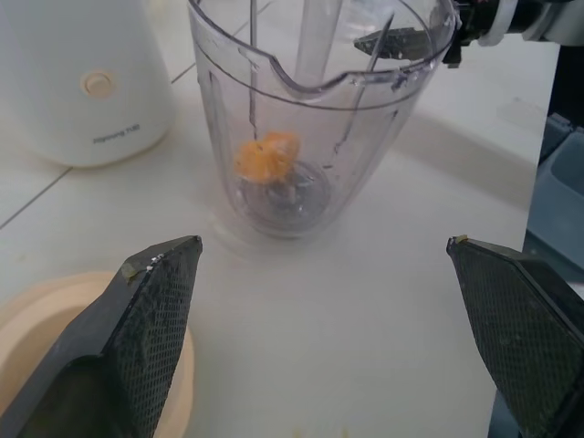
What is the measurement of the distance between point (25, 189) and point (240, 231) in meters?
0.176

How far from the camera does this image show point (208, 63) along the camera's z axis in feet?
0.481

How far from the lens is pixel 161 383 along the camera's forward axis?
0.235 feet

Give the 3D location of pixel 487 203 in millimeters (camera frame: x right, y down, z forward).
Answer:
(188, -15, 341)

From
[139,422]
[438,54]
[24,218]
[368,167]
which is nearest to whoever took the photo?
[139,422]

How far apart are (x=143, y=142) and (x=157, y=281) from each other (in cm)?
26.0

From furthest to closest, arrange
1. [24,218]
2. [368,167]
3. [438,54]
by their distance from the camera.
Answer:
[24,218] > [368,167] > [438,54]

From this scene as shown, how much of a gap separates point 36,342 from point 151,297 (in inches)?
7.66

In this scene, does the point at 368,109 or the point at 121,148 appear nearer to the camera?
the point at 368,109

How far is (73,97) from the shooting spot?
0.245 metres

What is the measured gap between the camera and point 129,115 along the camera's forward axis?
27.5 cm

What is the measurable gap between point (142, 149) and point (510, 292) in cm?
29.7

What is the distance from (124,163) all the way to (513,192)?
36.8 centimetres

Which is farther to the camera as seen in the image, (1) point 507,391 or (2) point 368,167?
(2) point 368,167

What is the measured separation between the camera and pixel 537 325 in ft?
0.215

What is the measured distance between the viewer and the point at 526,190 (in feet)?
1.174

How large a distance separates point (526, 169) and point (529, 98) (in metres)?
0.128

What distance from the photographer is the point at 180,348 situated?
0.272 feet

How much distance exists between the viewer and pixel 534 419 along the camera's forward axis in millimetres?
65

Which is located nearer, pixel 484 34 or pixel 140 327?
pixel 140 327

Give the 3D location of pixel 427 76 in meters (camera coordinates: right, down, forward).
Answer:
(0.054, -0.057, 0.143)

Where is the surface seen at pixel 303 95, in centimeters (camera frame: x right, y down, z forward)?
(0.4, -4.5, 13.2)

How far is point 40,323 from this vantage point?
21.1 centimetres
